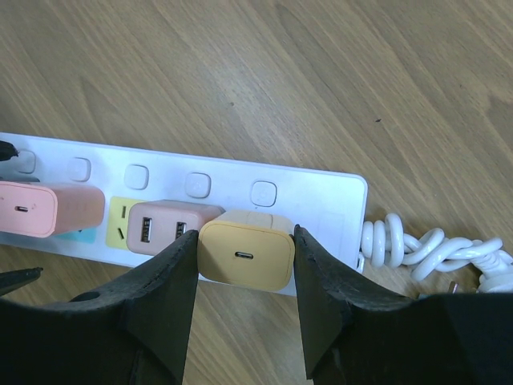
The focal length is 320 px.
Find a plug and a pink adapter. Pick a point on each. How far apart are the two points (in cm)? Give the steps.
Plug: pixel (157, 222), depth: about 15.6 cm
Pink adapter: pixel (40, 210), depth: about 16.8 cm
Offset across the image: about 6.7 cm
Depth offset = 16.8 - 15.6 = 1.2 cm
Straight-line distance = sqrt(offset across the image^2 + depth offset^2) = sqrt(6.7^2 + 1.2^2) = 6.8 cm
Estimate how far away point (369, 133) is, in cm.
21.3
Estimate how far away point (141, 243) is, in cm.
15.7
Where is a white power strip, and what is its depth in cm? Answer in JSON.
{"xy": [323, 200], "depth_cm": 18.8}
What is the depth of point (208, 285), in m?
0.23
